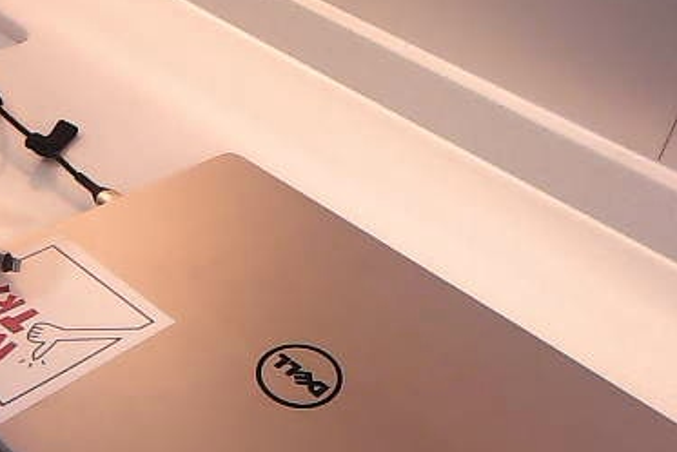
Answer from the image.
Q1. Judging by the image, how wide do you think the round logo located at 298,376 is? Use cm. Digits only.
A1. 3.9

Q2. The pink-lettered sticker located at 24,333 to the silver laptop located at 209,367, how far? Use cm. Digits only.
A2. 8.4

